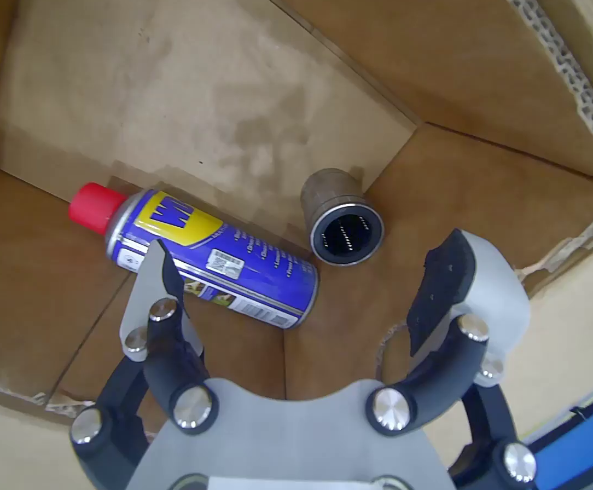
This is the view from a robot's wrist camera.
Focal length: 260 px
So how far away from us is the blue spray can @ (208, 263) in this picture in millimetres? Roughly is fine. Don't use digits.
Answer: one hundred ninety-eight millimetres
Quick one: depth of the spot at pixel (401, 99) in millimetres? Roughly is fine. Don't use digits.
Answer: one hundred eighty-seven millimetres
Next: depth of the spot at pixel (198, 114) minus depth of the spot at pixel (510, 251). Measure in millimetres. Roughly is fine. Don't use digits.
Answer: seventy-eight millimetres
